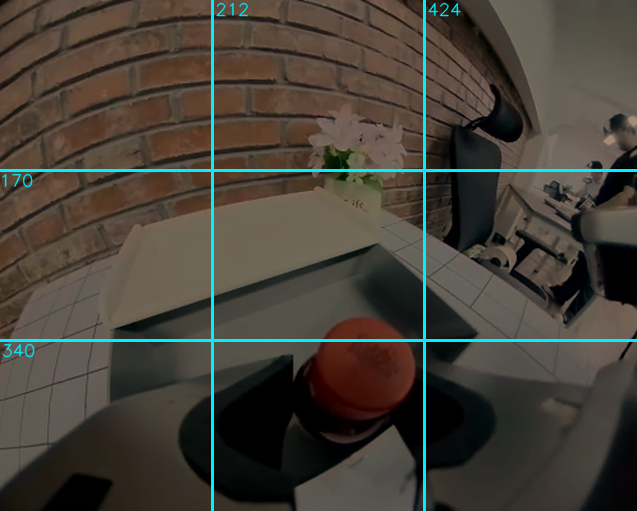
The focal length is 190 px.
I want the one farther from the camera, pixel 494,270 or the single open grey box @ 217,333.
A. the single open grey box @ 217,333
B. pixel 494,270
B
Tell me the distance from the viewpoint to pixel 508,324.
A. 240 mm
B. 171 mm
B
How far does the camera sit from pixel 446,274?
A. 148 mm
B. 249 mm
B
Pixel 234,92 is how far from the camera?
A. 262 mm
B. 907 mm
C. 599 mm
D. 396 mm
A
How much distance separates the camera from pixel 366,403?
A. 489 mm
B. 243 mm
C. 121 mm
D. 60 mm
D
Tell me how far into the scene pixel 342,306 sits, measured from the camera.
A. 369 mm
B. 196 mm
B
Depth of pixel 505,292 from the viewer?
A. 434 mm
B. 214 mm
B
